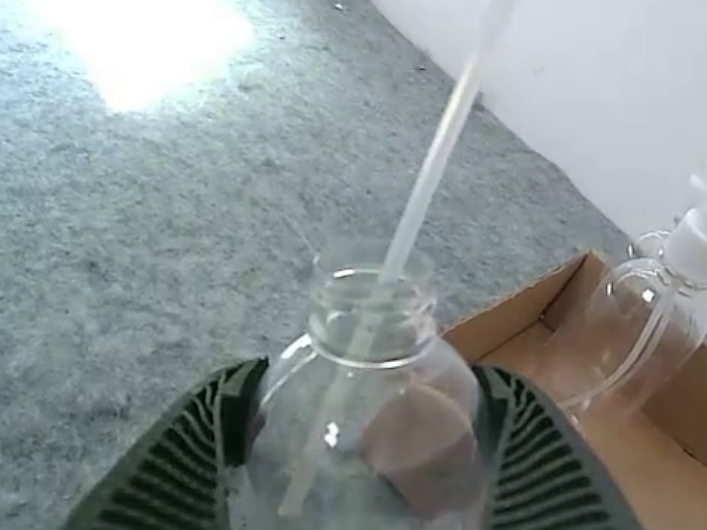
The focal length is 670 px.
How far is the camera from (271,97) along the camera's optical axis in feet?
1.468

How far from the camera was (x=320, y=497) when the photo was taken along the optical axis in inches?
4.47

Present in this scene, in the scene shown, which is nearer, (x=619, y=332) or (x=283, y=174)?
(x=619, y=332)

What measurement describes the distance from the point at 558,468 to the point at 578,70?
46.7 centimetres

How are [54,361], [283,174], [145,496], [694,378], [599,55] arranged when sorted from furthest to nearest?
[599,55]
[283,174]
[694,378]
[54,361]
[145,496]

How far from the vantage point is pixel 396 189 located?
41.6 cm

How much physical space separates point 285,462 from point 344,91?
1.356 ft

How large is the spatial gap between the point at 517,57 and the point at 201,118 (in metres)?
0.278

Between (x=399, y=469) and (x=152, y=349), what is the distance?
176mm

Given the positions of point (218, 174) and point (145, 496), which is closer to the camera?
point (145, 496)

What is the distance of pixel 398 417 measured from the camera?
0.111m

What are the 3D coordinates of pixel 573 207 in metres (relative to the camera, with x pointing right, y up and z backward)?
(0.164, 0.043, -0.490)

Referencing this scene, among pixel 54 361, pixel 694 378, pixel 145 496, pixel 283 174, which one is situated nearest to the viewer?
pixel 145 496

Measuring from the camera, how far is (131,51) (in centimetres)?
42.7

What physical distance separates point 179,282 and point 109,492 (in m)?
0.213

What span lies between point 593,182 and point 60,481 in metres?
0.421

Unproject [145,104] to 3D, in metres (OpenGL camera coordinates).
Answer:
(-0.118, 0.091, -0.387)

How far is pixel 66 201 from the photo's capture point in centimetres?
30.9

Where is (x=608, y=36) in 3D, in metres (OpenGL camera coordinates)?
(0.187, 0.168, -0.479)

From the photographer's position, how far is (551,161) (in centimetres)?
53.2

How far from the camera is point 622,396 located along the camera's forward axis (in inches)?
10.48

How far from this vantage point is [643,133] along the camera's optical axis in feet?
1.542

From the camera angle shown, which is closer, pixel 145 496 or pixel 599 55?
pixel 145 496
